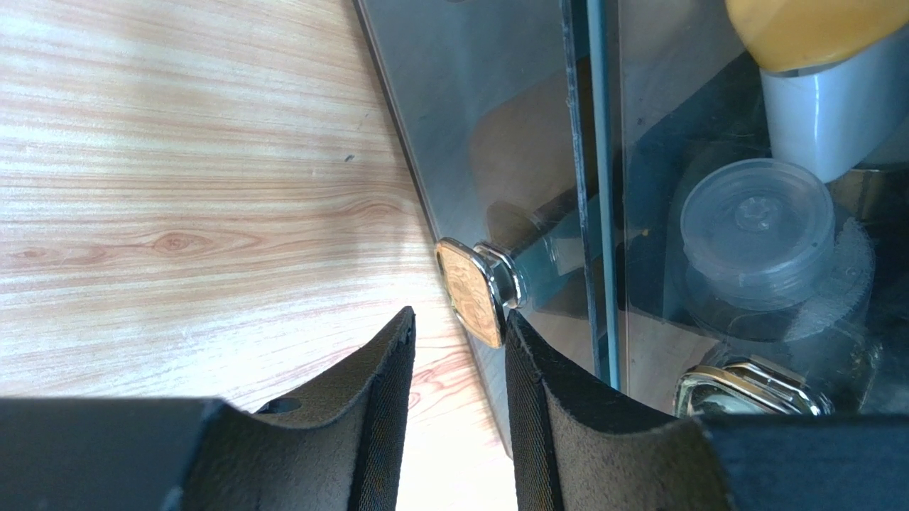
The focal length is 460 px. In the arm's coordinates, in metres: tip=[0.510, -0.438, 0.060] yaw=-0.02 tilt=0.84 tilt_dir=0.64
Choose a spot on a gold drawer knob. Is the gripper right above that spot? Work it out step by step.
Gold drawer knob: pixel (470, 292)
Going straight down, the gripper lands at: (458, 318)
Error right in the picture ≈ 0.002 m
Error up in the picture ≈ 0.010 m
Picture right, in the arm's axes = (cos(yaw), sin(yaw)) = (cos(-0.02), sin(-0.02)) = (1.000, -0.020)
Picture up, in the arm's axes = (-sin(yaw), cos(yaw)) = (0.020, 1.000)
Move = error right * picture right + error up * picture up = 0.002 * (1.000, -0.020) + 0.010 * (0.020, 1.000) = (0.002, 0.010) m
New position = tip + move = (0.510, -0.438) + (0.002, 0.010) = (0.512, -0.428) m
Length of the move = sqrt(0.002^2 + 0.010^2) = 0.010 m
Lined up (within 0.02 m)? 0.010 < 0.02, so yes
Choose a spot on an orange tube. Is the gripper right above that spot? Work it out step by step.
Orange tube: pixel (817, 33)
Going straight down, the gripper lands at: (458, 318)
Error right in the picture ≈ 0.019 m
Error up in the picture ≈ 0.081 m
Picture right, in the arm's axes = (cos(yaw), sin(yaw)) = (cos(-0.02), sin(-0.02)) = (1.000, -0.020)
Picture up, in the arm's axes = (-sin(yaw), cos(yaw)) = (0.020, 1.000)
Move = error right * picture right + error up * picture up = 0.019 * (1.000, -0.020) + 0.081 * (0.020, 1.000) = (0.021, 0.081) m
New position = tip + move = (0.510, -0.438) + (0.021, 0.081) = (0.531, -0.357) m
Length of the move = sqrt(0.021^2 + 0.081^2) = 0.084 m
Lined up (within 0.02 m)? 0.084 >= 0.02, so no
